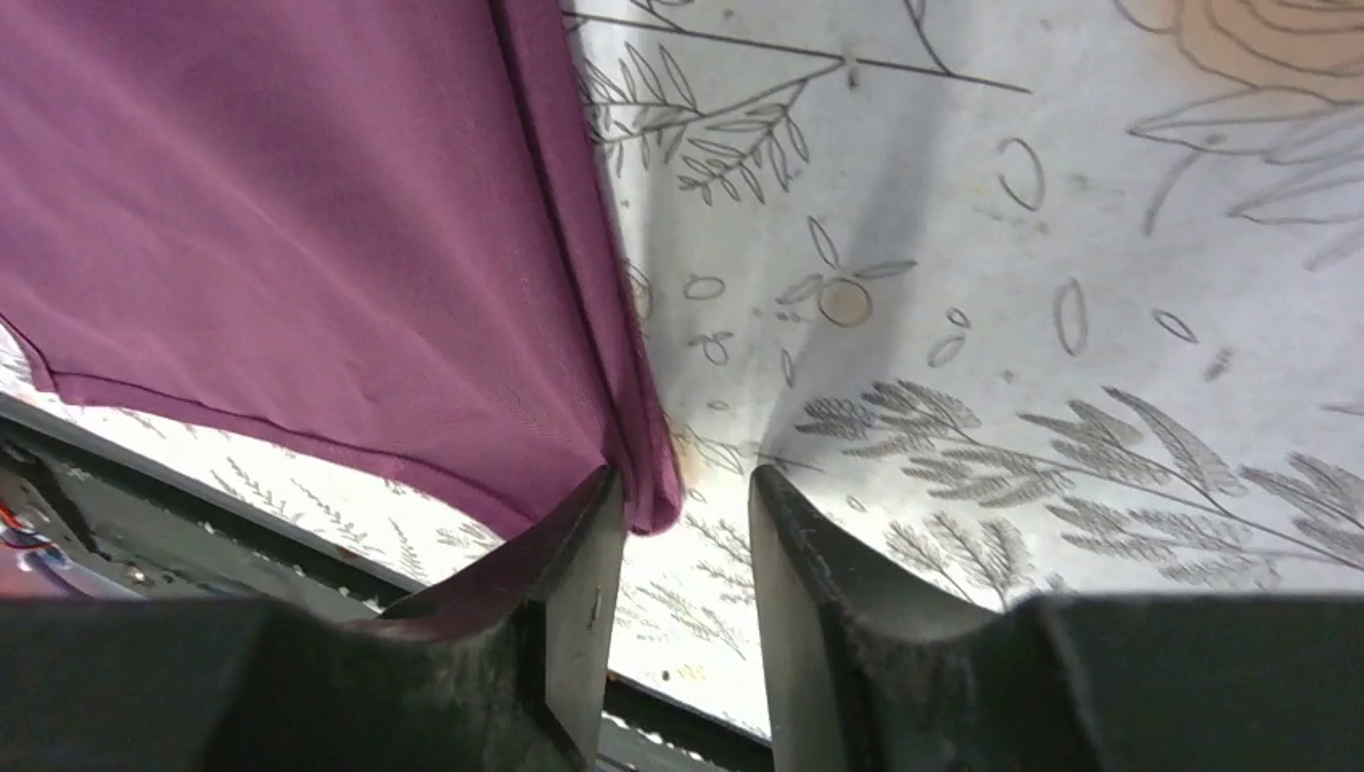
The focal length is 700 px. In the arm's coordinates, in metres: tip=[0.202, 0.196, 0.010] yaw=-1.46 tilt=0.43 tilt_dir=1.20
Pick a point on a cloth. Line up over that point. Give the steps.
Cloth: at (309, 256)
Where the gripper would land: (700, 453)
Offset right in the image ≈ -0.095 m
Offset up in the image ≈ 0.033 m
Image right, in the arm's axes = (cos(yaw), sin(yaw)) = (cos(-1.46), sin(-1.46)) = (0.111, -0.994)
Image up, in the arm's axes = (-sin(yaw), cos(yaw)) = (0.994, 0.111)
Move = offset right × image right + offset up × image up = -0.095 × (0.111, -0.994) + 0.033 × (0.994, 0.111) = (0.022, 0.098) m
Goal = tip + move = (0.202, 0.196) + (0.022, 0.098) = (0.224, 0.294) m
Distance to move = √(0.022² + 0.098²) = 0.100 m
Lined up before moving (within 0.02 m)? 0.100 ≥ 0.02, so no
